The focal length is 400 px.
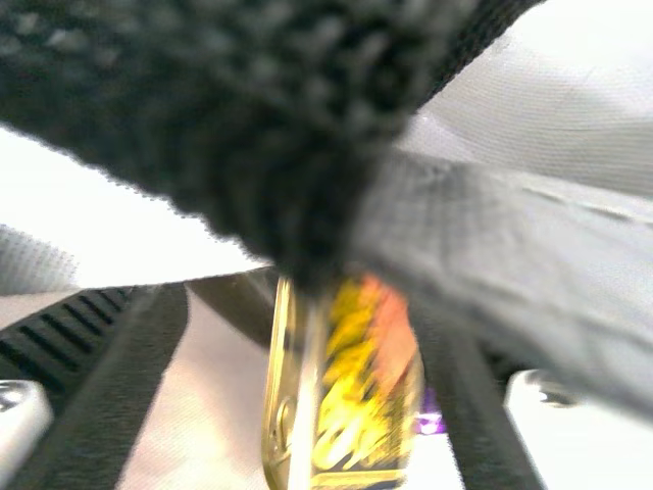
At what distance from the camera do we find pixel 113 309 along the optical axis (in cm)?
8.8

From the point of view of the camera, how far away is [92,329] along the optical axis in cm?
8.2

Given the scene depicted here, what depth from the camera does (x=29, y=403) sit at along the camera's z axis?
63mm

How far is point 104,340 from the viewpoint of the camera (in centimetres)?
8.0

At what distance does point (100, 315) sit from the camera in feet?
0.281

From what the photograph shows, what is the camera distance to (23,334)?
3.05 inches

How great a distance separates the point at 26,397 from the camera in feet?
0.209

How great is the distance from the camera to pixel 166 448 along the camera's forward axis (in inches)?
8.83
